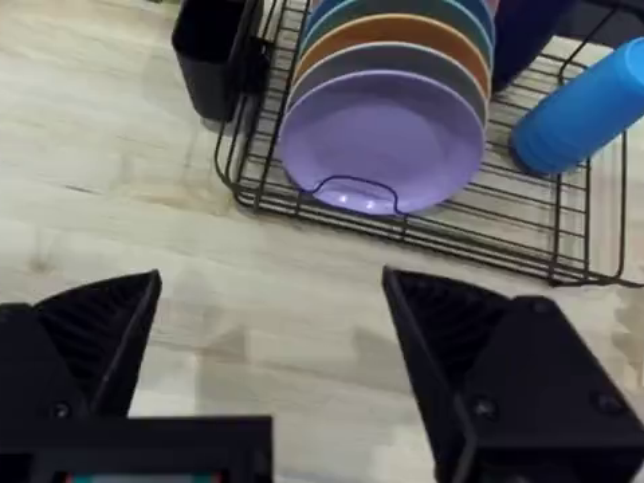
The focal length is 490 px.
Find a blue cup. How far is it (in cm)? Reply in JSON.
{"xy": [595, 108], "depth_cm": 43.3}
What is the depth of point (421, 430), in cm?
45.1
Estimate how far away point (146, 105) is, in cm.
52.7
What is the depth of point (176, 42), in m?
0.411
